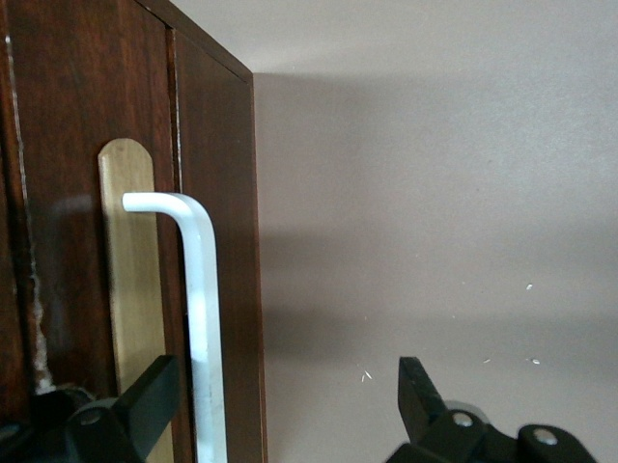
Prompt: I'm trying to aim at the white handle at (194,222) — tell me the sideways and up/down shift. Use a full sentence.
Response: To point right at the white handle at (194,222), I need to shift 33 millimeters to the left and 69 millimeters up.

